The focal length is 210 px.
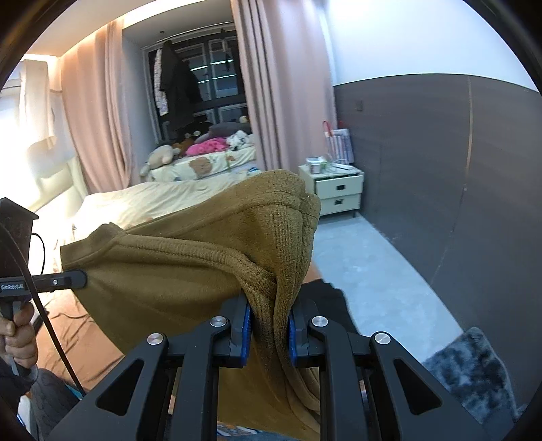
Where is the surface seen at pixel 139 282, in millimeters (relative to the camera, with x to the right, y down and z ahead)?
(-97, 39, 138)

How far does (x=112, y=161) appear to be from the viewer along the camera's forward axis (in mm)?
1444

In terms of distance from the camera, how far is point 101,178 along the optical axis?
148.2 centimetres

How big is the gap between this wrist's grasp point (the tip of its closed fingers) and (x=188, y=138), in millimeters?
2195

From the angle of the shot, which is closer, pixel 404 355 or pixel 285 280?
pixel 404 355

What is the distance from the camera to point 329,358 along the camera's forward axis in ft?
0.211

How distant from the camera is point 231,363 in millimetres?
75

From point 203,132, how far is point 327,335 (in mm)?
2303

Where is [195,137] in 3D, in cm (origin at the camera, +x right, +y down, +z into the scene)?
(-74.3, -93.2, 197.5)

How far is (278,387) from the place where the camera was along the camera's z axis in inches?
4.27

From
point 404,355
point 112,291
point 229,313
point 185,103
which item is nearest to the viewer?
point 404,355

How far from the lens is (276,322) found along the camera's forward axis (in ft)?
0.314

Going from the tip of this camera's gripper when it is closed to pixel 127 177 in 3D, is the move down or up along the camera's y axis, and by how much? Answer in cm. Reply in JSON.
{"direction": "up", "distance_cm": 48.5}

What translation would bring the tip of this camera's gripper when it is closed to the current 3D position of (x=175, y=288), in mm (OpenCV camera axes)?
(-66, 4, 7)

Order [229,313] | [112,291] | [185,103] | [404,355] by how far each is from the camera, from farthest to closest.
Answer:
[185,103], [112,291], [229,313], [404,355]

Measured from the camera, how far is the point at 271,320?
0.100 metres

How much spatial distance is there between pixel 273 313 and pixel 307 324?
21 millimetres

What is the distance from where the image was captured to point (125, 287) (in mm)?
136

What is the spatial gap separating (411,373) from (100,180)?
2.170 m

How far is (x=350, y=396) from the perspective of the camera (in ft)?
0.157

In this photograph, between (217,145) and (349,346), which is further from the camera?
(217,145)

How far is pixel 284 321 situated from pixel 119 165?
1966 mm

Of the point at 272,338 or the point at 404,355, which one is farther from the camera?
the point at 272,338

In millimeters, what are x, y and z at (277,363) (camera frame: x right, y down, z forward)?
(5, 72, 102)

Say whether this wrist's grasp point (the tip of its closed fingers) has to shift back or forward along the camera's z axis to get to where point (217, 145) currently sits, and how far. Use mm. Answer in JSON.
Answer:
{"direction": "forward", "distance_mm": 1722}

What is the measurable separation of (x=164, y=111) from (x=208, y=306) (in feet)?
6.658

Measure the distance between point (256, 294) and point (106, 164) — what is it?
80.76 inches
